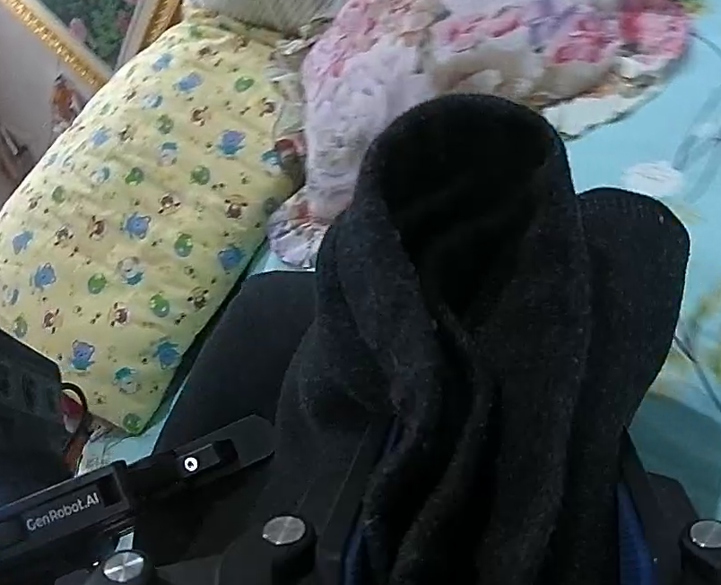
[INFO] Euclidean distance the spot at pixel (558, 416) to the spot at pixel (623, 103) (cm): 28.9
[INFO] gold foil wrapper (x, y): No gold foil wrapper in view.
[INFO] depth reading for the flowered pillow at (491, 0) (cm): 37.6
